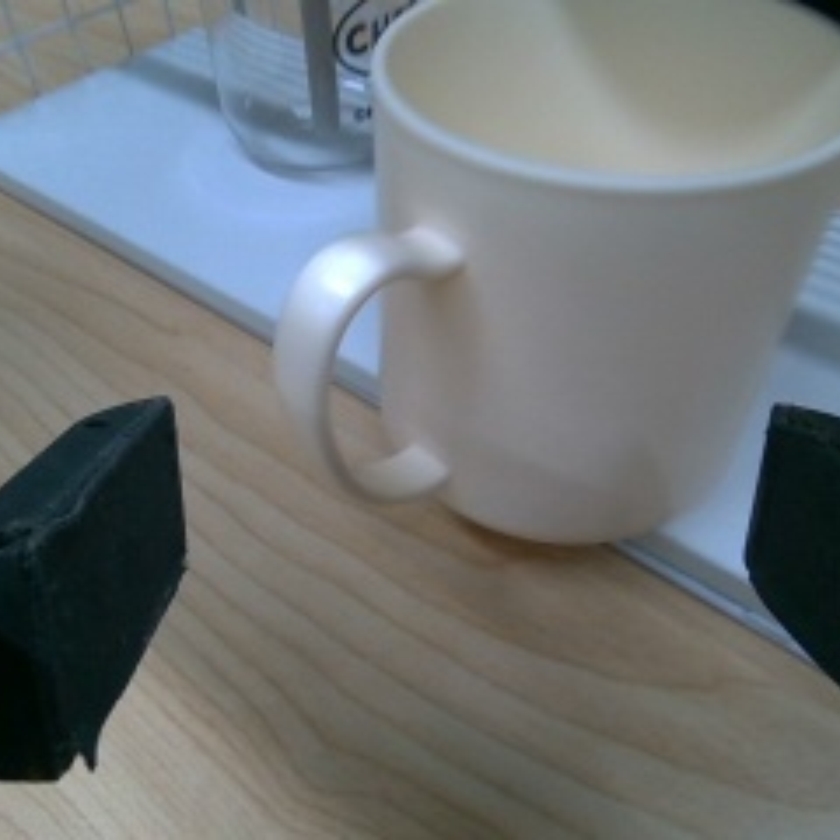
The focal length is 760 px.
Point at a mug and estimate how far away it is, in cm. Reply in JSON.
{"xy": [617, 264], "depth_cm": 11.8}
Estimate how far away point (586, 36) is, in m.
0.161
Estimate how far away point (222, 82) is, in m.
0.256
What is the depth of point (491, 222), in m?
0.120
